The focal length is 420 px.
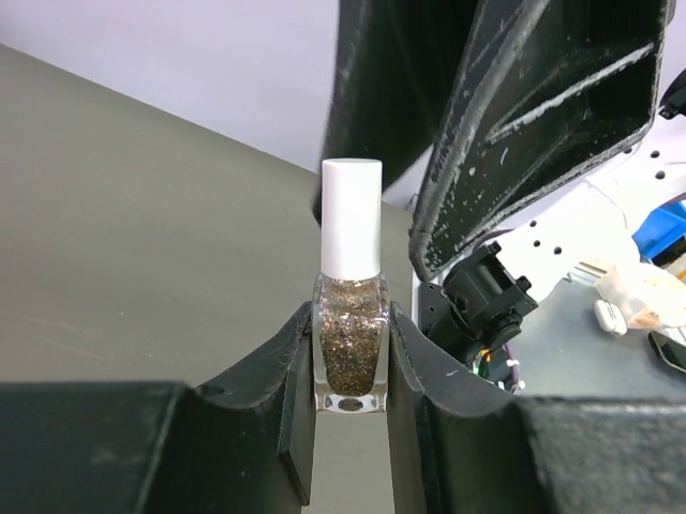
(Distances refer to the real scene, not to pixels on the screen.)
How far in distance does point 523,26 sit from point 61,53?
30.49 inches

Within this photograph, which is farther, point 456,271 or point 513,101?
point 456,271

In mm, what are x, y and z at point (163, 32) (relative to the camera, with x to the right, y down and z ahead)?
(-265, -323, 593)

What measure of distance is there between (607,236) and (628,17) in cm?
31.7

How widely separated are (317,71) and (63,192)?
36.3cm

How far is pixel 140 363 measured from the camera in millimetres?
371

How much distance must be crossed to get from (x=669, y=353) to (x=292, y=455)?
2.690 feet

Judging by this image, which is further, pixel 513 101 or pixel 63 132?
pixel 63 132

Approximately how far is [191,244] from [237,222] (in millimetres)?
73

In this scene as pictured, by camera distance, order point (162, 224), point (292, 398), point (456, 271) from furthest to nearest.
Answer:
point (162, 224) > point (456, 271) > point (292, 398)

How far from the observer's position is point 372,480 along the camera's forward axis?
0.378m

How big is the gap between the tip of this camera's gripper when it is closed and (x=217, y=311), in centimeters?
32.1

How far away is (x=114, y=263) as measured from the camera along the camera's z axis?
42.7 centimetres

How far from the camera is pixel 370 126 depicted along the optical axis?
0.126 metres

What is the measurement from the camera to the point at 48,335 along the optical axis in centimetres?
35.7

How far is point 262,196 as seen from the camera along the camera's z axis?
58.7 cm

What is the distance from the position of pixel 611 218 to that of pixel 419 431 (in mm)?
382

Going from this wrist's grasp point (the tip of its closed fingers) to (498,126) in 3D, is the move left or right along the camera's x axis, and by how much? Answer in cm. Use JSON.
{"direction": "right", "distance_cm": 3.5}

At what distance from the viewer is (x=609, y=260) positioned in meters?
0.759

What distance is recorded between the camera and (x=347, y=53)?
11.8 centimetres

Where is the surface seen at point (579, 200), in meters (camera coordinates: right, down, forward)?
(0.214, -0.053, 0.386)

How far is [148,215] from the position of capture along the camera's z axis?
48.8cm

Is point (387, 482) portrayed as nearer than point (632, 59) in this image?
No

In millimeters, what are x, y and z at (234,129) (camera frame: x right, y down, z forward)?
(-183, -207, 670)

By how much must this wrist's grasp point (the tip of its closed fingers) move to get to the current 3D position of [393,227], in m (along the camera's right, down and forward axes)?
(0.070, -0.066, 0.507)

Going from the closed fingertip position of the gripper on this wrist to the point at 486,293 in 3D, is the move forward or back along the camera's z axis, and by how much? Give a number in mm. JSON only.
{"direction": "forward", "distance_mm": 265}

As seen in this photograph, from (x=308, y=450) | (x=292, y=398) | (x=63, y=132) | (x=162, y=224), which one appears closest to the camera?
(x=292, y=398)
